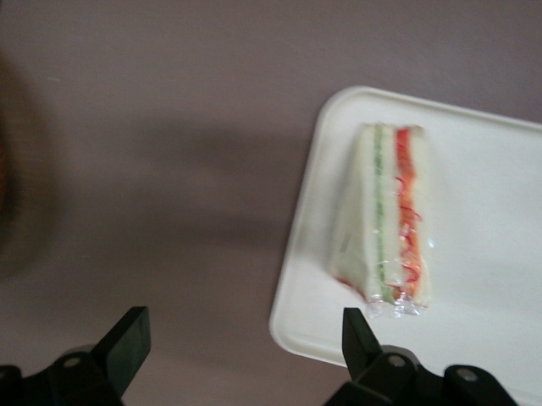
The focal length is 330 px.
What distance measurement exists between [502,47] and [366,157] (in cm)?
13.3

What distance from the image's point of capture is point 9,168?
0.336 metres

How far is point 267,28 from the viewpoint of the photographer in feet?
0.882

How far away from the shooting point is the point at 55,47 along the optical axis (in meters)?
0.296

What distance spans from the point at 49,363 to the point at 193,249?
25.9 cm

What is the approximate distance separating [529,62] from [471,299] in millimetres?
209

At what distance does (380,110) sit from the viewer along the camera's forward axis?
275 millimetres

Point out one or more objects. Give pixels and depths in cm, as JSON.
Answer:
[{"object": "sandwich", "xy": [389, 224], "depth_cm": 22.7}, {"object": "cream tray", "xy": [491, 194], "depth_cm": 28.3}]

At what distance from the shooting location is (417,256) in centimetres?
21.7

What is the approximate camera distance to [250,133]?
29.5cm

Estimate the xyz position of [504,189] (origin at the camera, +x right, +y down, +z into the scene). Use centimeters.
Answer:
(19.8, -1.6, 28.0)

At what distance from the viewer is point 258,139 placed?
29.5 cm

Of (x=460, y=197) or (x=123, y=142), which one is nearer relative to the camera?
(x=460, y=197)

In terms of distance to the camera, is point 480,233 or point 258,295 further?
point 258,295

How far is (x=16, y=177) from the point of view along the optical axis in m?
0.338

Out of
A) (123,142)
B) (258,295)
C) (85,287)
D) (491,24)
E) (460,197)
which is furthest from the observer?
(85,287)

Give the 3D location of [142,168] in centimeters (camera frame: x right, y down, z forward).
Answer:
(-12.7, -3.8, 31.8)

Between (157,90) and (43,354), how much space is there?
0.358m
